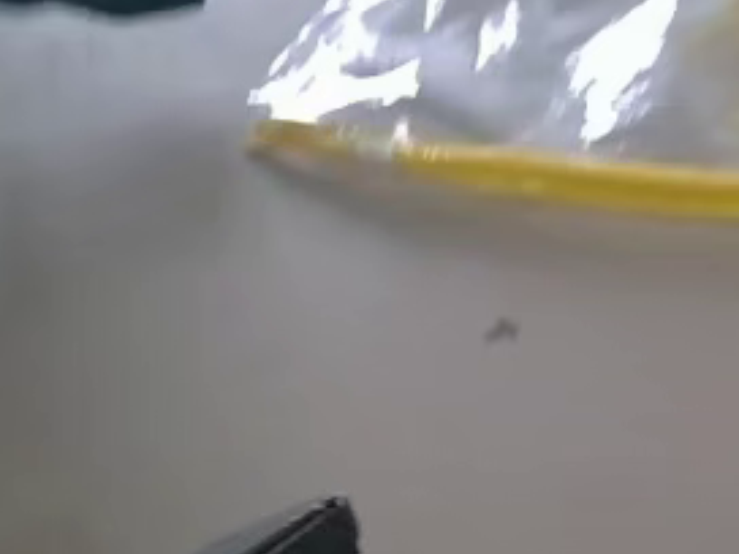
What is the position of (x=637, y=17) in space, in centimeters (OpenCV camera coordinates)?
(8.9, -8.6, 35.7)

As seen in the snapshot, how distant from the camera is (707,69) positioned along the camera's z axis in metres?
0.332

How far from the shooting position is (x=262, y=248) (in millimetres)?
321

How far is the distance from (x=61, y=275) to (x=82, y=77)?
4.44 inches

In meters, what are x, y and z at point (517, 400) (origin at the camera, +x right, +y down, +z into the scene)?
(0.036, 0.030, 0.254)

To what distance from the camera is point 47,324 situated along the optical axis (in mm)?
310

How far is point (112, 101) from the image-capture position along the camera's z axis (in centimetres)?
39.8

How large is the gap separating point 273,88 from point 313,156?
0.141 feet

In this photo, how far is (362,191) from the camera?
333 mm

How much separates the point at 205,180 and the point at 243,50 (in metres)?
0.073

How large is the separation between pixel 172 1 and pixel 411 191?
0.114 metres

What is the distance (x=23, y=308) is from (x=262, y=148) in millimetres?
91

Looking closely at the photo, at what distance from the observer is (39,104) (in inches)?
15.98

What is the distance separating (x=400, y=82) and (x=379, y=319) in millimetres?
114

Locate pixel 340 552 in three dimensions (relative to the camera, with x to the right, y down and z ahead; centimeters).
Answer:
(-0.3, 2.5, 9.8)

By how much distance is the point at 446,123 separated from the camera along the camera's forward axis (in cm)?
34.9

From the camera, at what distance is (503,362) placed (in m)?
0.265

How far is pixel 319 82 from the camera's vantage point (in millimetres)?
381
